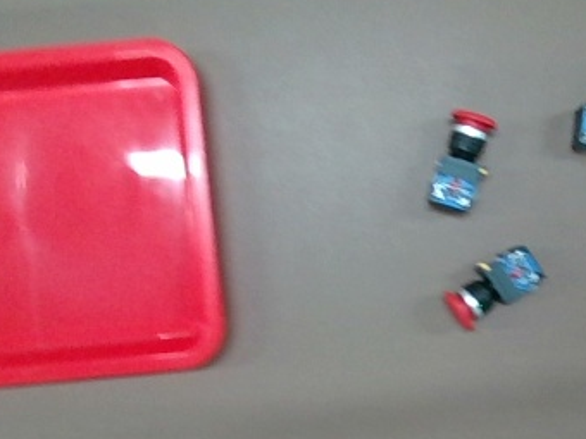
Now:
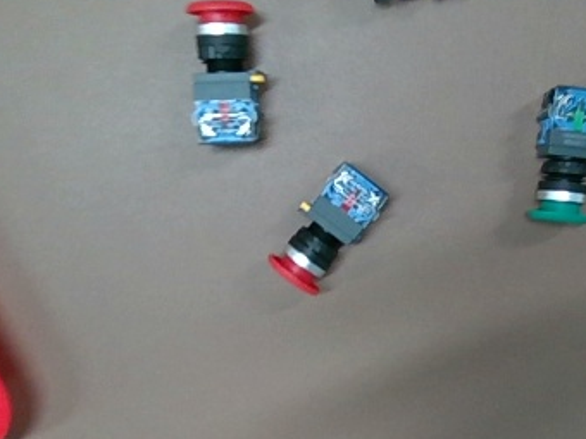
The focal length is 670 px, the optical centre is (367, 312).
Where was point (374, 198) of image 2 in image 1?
[534, 277]
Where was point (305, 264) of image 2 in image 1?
[473, 305]
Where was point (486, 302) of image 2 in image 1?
[580, 375]
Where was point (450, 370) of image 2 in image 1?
[538, 417]
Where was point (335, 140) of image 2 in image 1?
[515, 229]
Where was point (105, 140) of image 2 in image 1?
[358, 177]
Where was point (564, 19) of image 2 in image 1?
out of view
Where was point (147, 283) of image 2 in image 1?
[347, 283]
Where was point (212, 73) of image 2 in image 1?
[455, 157]
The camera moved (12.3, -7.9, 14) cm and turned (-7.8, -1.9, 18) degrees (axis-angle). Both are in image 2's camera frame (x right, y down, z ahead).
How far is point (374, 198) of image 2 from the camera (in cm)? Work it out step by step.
Match in image 1: (534, 277)
Lens distortion: small
Without the rotation = (534, 277) rotated by (7.8, 1.9, -18) degrees = (527, 130)
Parallax in x = 527 − 374 = 153 px
Pixels from centre = 527 − 367 = 160 px
Depth = (focal length × move right − pixels from centre × move ahead) ÷ parallax = (670 × 12.3 − 160 × 14) ÷ 153 = (8241 − 2240) ÷ 153 = 6001 ÷ 153 = 39.2 cm
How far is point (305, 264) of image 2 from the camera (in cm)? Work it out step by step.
Match in image 1: (473, 305)
Lens distortion: small
Without the rotation = (473, 305) rotated by (7.8, 1.9, -18) degrees = (475, 177)
Parallax in x = 475 − 305 = 170 px
Pixels from centre = 475 − 367 = 108 px
Depth = (focal length × move right − pixels from centre × move ahead) ÷ parallax = (670 × 12.3 − 108 × 14) ÷ 170 = (8241 − 1512) ÷ 170 = 6729 ÷ 170 = 39.6 cm
